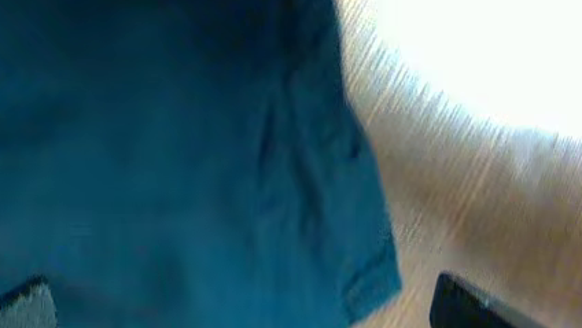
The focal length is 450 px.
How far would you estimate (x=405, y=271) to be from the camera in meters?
0.211

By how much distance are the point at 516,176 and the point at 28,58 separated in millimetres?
228

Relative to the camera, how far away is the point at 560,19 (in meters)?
0.225

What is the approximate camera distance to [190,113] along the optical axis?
19.1 centimetres

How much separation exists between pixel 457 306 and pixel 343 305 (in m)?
0.123

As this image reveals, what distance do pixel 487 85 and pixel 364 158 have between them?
7.0 centimetres

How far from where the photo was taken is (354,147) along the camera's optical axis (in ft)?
0.676

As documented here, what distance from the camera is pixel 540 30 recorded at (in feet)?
0.731

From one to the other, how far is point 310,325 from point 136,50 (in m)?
0.144

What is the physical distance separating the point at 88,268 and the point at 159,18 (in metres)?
0.112

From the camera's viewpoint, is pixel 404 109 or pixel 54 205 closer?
pixel 54 205

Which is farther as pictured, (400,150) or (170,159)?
(400,150)

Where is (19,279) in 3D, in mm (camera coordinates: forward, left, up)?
(178, 114, -49)

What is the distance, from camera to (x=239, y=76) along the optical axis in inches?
7.68

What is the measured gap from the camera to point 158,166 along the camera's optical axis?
18.9 centimetres

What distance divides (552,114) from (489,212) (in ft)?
0.187

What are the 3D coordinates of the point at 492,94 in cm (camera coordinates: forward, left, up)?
(21.9, -9.4, 3.3)

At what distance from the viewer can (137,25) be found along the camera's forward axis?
7.32 inches

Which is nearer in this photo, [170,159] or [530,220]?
[170,159]

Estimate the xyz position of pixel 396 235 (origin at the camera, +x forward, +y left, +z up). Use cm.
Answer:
(21.0, -4.7, -3.2)

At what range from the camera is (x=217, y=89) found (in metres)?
0.193
